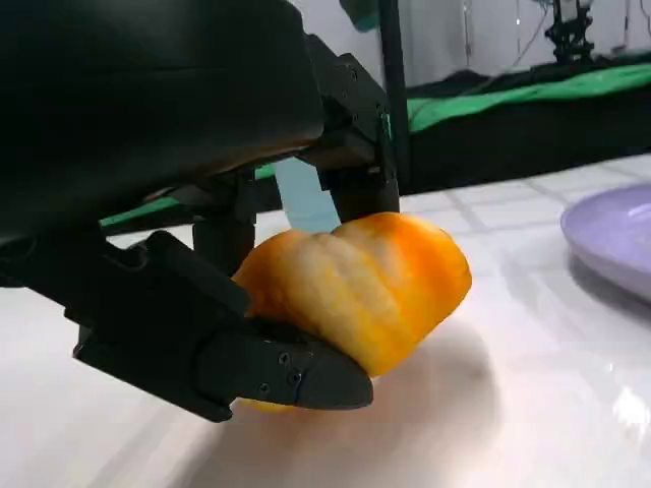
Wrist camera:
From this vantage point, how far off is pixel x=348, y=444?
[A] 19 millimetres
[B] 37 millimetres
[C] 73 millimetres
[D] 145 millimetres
D
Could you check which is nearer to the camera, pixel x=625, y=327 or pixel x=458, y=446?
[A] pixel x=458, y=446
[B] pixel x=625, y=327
A
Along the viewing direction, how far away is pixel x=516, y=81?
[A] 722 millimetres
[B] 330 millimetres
A
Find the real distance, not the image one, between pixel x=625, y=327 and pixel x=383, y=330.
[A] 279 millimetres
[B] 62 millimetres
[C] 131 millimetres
C
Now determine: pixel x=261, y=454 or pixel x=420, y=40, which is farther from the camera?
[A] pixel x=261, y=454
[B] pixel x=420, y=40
B
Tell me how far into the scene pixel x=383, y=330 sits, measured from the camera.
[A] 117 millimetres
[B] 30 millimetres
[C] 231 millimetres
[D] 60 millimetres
A
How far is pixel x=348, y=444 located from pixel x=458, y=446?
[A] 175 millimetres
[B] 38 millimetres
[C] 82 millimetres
B
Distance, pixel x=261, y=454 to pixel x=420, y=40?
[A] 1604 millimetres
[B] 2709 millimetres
A
